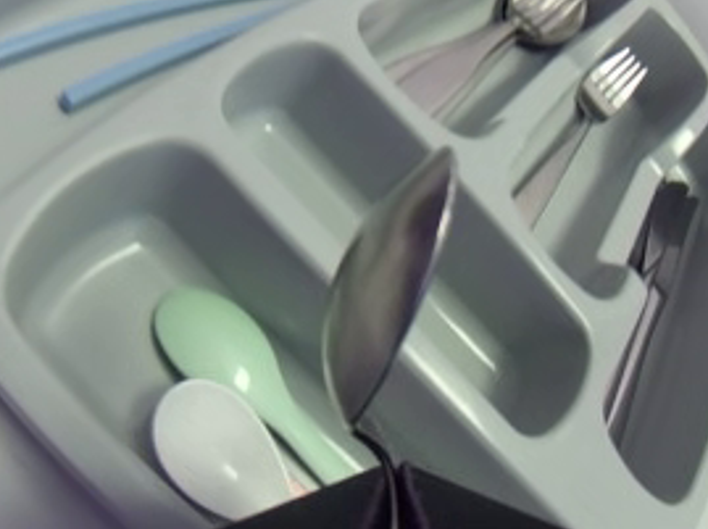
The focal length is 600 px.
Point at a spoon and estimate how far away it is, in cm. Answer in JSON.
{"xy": [211, 340], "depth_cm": 14.5}
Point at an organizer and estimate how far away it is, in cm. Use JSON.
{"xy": [48, 217], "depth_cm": 11.1}
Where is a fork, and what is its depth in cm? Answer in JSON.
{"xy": [611, 85], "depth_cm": 30.3}
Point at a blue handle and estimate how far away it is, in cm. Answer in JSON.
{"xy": [125, 14], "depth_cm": 16.3}
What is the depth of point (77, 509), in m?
0.123
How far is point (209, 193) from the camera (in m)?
0.133
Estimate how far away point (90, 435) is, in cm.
10.3
